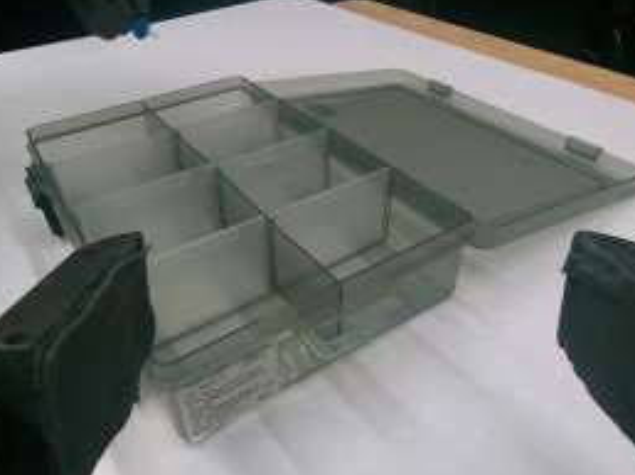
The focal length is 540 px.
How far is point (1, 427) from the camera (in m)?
0.062
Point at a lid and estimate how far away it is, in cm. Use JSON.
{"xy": [527, 175], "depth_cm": 30.0}
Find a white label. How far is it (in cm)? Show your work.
Location: (239, 382)
Edges: (182, 417), (276, 364)
Size in pixels = √((276 - 182)² + (417 - 364)²) = 108 px
Actual size ≈ 3.4 cm
Depth = focal length · actual size / size in pixels = 540 · 3.4 / 108 = 17.0 cm
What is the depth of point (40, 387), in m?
0.062
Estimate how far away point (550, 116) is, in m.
0.364
